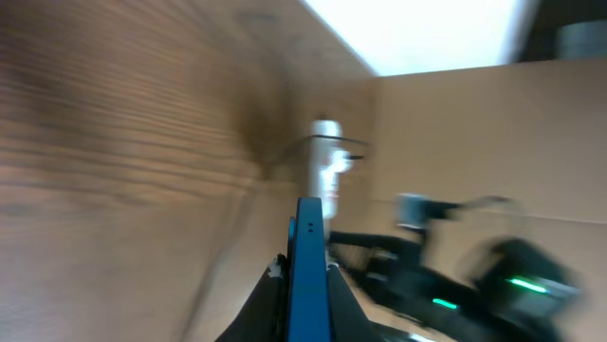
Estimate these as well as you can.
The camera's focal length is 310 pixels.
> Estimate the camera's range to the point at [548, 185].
770 millimetres
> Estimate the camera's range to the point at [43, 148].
239 millimetres
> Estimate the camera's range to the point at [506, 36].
671 millimetres
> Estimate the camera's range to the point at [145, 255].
323 millimetres
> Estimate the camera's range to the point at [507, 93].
820 millimetres
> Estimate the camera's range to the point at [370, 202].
1027 millimetres
